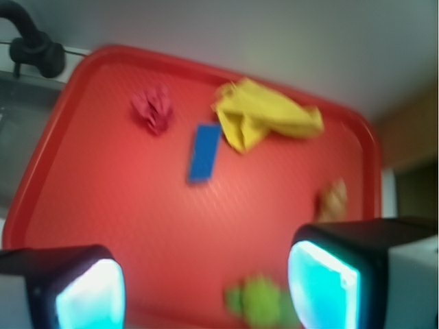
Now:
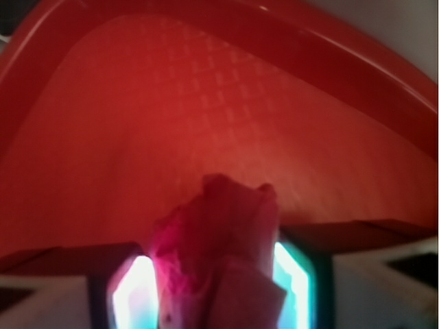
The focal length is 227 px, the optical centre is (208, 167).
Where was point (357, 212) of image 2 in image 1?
[196, 105]
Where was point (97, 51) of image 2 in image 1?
[101, 77]
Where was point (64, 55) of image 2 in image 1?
[89, 80]
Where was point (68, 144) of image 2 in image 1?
[99, 107]
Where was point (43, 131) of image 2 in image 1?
[88, 106]
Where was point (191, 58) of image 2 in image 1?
[135, 74]
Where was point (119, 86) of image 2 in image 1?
[113, 86]
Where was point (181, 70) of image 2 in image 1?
[133, 78]
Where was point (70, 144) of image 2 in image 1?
[100, 107]
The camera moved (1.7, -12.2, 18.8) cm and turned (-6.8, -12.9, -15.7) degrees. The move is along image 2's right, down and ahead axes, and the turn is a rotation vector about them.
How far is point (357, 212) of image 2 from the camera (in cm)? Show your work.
Match in image 1: (196, 105)
Lens distortion: too large to triangulate
Depth by eye ≈ 8.4 cm
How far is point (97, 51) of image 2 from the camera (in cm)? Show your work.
Match in image 1: (101, 77)
Lens distortion: too large to triangulate
Depth by eye ≈ 9.8 cm
